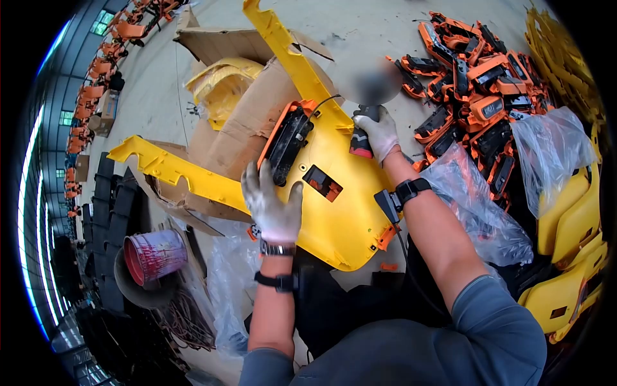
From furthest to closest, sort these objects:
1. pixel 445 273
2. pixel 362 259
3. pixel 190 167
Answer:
pixel 362 259, pixel 190 167, pixel 445 273

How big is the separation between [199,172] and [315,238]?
12.60 inches

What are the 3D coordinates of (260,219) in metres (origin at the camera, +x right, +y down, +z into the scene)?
(-0.093, 0.040, 0.337)

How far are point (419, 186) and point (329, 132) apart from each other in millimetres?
275

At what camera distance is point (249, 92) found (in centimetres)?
40.3

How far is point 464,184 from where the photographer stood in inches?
23.83

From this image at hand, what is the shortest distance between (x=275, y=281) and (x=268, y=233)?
0.09m

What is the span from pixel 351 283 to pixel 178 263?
1000mm

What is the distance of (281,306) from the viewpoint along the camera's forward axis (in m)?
0.32

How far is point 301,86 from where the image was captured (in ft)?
1.39

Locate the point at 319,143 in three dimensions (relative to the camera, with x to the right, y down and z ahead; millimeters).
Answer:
(16, -137, 504)

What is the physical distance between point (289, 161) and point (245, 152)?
0.373ft

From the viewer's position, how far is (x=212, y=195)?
0.39 metres

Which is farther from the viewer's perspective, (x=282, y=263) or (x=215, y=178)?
(x=215, y=178)

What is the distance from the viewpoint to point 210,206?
460mm

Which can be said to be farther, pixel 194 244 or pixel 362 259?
pixel 194 244

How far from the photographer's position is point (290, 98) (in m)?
0.45

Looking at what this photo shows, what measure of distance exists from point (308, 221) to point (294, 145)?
0.622 feet

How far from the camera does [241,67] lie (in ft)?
2.05

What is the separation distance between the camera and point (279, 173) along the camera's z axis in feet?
1.44

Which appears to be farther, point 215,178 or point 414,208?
point 215,178

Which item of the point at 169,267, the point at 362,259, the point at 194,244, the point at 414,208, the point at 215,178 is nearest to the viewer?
the point at 414,208

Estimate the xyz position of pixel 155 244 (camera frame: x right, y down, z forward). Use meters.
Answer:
(-0.883, 0.271, 0.813)
